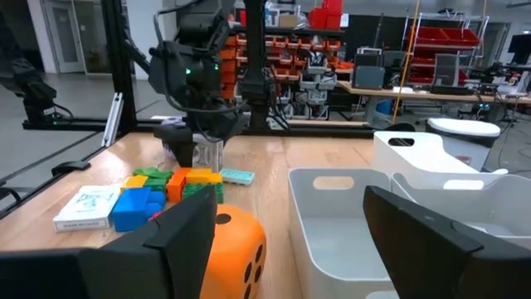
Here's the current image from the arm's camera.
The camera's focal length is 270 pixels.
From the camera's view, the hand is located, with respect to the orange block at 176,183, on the right.
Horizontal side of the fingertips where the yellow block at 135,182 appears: left
